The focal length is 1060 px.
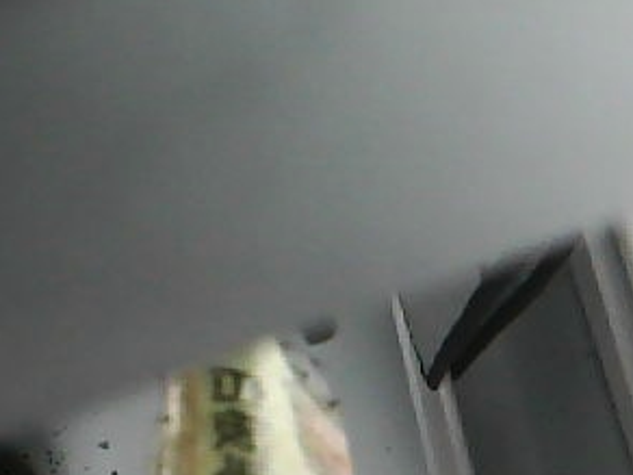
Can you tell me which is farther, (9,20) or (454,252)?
(454,252)

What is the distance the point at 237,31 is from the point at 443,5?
0.045 ft

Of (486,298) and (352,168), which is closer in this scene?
(352,168)

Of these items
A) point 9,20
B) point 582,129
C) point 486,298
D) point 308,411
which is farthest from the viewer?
point 486,298

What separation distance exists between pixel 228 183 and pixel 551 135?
2.5 centimetres

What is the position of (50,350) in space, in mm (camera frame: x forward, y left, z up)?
(79, 20, -9)

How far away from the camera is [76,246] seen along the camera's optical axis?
74 mm

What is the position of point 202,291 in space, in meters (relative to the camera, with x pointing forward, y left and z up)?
(0.080, 0.009, -0.004)

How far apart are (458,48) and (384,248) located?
1.8 cm

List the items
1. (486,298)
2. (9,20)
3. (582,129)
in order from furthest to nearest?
(486,298)
(582,129)
(9,20)

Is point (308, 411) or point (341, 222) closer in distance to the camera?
point (341, 222)

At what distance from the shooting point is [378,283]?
0.085m

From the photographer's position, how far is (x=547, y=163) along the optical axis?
0.082 metres

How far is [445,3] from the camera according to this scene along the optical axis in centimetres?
6.9

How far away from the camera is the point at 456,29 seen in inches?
2.78

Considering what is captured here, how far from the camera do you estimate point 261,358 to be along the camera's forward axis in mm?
123

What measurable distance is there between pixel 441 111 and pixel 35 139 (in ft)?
0.091

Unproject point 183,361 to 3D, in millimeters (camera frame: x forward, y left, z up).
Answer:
(87, 11, -10)

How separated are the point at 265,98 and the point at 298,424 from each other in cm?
5.7

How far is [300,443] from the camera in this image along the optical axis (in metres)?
0.115

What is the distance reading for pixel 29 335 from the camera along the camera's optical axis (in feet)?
0.254

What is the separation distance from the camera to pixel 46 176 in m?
0.069

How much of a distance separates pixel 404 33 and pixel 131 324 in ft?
0.098
